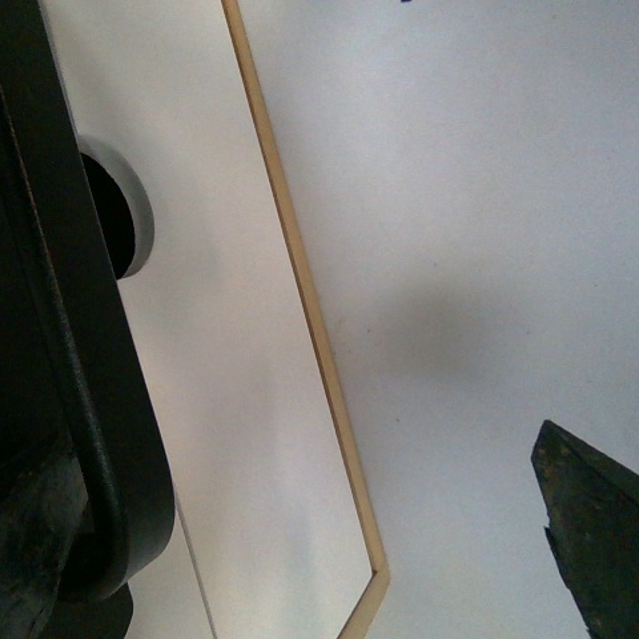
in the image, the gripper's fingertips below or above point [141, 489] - Above.
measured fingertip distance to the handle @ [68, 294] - 50 millimeters.
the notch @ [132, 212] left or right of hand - Left.
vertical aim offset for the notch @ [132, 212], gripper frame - Up: 18 millimeters.
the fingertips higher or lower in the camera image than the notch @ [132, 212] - Lower.
